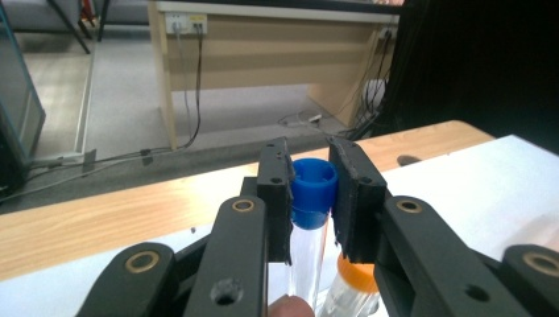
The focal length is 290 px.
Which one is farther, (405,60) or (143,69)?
(143,69)

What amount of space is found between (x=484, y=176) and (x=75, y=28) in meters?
3.67

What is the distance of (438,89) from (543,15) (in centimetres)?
43.4

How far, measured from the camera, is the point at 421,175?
0.40 meters

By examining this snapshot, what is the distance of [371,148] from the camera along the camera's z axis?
1.568 ft

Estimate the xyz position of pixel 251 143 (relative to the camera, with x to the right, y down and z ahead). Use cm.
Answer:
(-16.6, -9.0, 170.2)

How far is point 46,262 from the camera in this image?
253 mm

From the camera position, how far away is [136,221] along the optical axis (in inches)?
11.85

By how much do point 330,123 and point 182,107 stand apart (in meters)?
0.98

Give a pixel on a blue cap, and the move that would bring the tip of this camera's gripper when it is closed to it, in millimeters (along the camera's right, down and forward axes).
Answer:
[314, 189], offset (2, 8, -19)

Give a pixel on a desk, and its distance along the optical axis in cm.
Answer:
(264,53), 147.5 cm

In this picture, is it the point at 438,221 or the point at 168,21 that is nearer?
the point at 438,221

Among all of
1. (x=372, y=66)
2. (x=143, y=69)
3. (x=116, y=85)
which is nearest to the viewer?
(x=372, y=66)

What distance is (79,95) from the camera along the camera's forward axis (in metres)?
2.00

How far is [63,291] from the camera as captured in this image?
213 mm

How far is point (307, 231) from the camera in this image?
0.10 m

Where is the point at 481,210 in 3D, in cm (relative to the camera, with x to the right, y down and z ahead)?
(24.7, 6.3, 34.6)

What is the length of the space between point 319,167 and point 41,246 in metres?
0.29

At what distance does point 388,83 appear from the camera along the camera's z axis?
1.45 meters
